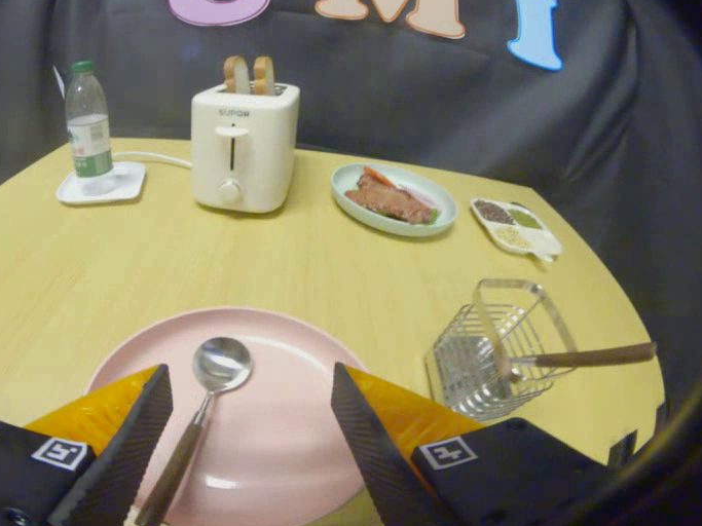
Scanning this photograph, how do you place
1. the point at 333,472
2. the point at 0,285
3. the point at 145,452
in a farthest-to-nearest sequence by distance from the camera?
the point at 0,285, the point at 333,472, the point at 145,452

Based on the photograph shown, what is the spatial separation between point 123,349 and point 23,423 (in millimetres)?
128

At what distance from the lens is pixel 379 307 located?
1.128 feet

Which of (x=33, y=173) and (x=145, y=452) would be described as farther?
(x=33, y=173)

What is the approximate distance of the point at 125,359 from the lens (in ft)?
0.654

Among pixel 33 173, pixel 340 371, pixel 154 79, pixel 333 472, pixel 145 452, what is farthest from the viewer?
pixel 154 79

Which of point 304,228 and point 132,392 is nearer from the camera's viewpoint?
point 132,392

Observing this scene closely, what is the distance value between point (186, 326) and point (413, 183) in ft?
1.540

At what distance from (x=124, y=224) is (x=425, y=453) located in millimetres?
437

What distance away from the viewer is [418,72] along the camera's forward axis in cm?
61.7

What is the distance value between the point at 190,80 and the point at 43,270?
0.593m

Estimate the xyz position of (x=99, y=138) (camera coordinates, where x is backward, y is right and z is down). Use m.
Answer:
(-0.345, -0.345, -0.204)

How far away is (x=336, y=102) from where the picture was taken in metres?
0.660

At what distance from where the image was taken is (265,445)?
0.202 metres

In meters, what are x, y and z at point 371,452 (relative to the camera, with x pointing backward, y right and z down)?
(-0.095, 0.011, 0.071)

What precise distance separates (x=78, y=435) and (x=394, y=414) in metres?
0.104

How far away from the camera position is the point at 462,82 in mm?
631

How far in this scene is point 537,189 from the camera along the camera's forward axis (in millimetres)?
795

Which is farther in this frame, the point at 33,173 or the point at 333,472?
the point at 33,173

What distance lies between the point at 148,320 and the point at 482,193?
0.647 metres

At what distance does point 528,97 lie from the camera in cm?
63.8

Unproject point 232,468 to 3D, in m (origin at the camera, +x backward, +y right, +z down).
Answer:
(-0.179, -0.067, 0.165)

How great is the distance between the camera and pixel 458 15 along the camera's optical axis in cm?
52.0
